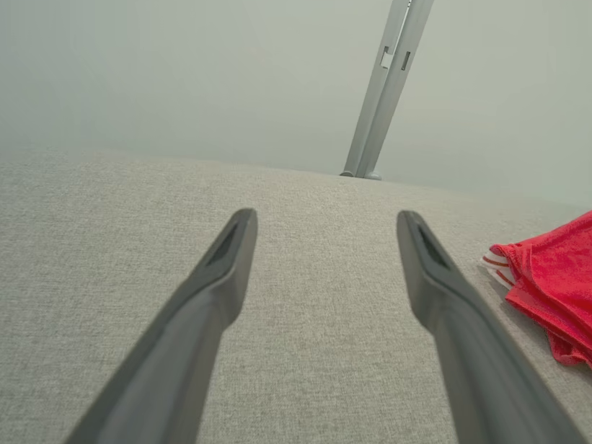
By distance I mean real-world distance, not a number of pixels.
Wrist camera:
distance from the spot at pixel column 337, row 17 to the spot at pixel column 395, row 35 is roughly 11.5 cm
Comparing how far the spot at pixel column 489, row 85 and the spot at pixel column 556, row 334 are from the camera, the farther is the spot at pixel column 489, row 85.
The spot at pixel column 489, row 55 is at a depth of 64.5 cm.
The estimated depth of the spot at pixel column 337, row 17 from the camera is 57.8 cm.
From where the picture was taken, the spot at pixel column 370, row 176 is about 77.8 cm away.
